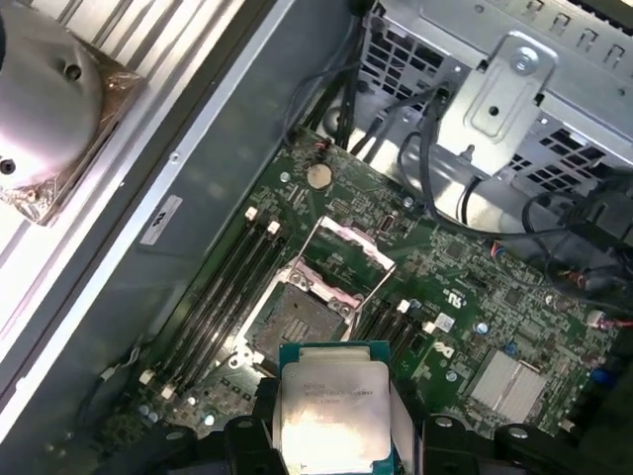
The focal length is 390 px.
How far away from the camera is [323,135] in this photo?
1.110ft

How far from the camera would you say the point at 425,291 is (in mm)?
309

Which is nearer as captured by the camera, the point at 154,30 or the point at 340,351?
the point at 340,351

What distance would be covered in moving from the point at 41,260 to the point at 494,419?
0.398 meters

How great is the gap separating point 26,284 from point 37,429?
173 mm

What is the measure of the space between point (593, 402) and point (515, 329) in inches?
3.02

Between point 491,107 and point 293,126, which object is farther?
point 293,126

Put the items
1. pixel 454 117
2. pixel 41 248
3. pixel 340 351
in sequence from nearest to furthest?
pixel 340 351
pixel 454 117
pixel 41 248

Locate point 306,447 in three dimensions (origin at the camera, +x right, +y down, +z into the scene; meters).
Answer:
(-0.003, 0.081, 0.153)

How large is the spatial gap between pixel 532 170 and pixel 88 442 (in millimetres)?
382

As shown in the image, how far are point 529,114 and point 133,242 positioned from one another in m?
0.232

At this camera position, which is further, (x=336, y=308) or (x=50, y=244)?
(x=50, y=244)

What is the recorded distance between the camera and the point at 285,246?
0.314 metres

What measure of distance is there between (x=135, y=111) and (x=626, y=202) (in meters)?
0.378

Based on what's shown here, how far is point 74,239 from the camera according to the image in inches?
13.37

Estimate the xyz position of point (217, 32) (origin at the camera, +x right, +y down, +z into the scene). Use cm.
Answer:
(-8.7, -18.8, 34.9)

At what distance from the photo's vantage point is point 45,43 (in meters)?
0.295

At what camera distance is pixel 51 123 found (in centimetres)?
30.0

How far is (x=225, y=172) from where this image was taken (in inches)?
9.57

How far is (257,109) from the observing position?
0.226 meters

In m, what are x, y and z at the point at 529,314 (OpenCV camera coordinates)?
(0.169, 0.057, 0.306)

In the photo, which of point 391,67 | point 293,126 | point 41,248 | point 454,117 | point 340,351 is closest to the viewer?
point 340,351

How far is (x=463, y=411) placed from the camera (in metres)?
0.301
